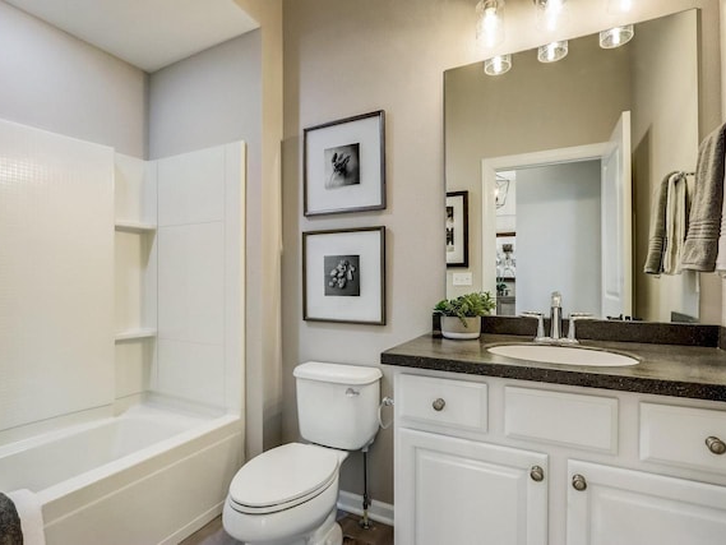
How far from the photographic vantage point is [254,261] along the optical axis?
2.03 meters

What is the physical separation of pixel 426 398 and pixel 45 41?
8.34 ft

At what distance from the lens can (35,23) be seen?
1.94 metres

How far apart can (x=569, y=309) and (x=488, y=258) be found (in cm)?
37

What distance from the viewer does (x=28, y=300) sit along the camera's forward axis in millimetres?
1798

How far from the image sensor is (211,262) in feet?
7.01

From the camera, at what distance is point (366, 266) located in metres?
1.92

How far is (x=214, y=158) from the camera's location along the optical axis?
2.13 meters

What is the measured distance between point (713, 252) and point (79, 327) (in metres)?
2.61

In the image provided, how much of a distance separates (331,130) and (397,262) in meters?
0.76

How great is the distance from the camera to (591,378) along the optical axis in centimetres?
102

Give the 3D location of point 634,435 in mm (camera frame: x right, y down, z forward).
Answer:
(684, 412, 1007)

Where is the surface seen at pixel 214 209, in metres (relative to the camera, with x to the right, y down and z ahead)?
(-0.81, -0.34, 2.14)

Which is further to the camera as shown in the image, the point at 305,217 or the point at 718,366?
the point at 305,217

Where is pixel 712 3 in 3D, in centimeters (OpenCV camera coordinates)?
(119, -92, 137)

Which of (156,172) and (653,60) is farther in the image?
(156,172)

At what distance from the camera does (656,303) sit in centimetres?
145

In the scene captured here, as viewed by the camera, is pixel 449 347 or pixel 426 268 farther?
pixel 426 268

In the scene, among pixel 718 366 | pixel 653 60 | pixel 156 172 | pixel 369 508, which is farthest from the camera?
pixel 156 172

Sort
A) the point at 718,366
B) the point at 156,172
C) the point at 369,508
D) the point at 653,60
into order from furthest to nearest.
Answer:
the point at 156,172
the point at 369,508
the point at 653,60
the point at 718,366

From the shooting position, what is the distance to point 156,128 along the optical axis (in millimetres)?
2431

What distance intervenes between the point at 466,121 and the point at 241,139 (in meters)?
1.15

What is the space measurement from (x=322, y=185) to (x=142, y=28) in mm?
1254
